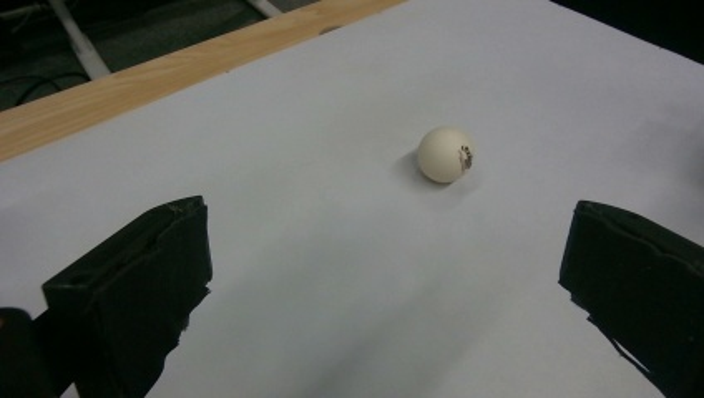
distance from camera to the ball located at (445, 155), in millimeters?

246 millimeters

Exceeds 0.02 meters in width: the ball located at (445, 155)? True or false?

true

